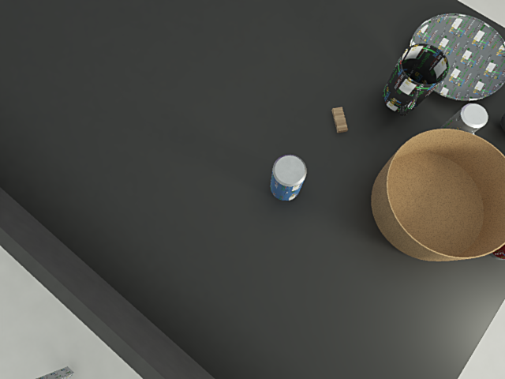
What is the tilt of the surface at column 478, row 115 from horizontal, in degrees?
0
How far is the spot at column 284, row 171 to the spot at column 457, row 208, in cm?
40.8
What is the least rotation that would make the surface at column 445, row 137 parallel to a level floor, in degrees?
89
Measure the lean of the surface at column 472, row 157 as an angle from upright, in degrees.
3
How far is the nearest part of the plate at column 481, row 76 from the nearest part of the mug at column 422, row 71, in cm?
0.7
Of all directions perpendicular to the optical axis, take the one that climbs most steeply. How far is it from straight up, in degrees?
74
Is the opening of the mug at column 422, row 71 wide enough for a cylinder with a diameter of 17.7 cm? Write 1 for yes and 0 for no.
0
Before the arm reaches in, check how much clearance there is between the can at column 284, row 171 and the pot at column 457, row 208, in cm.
15.5
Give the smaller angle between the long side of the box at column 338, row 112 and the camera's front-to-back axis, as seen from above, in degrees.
8
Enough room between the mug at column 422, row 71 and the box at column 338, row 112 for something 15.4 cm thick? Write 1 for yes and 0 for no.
0
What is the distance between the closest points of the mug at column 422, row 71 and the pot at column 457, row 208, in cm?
6.7
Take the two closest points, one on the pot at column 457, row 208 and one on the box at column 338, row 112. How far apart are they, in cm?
11.7
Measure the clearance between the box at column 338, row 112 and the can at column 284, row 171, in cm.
14.8
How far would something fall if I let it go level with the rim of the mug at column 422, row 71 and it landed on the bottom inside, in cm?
12.8
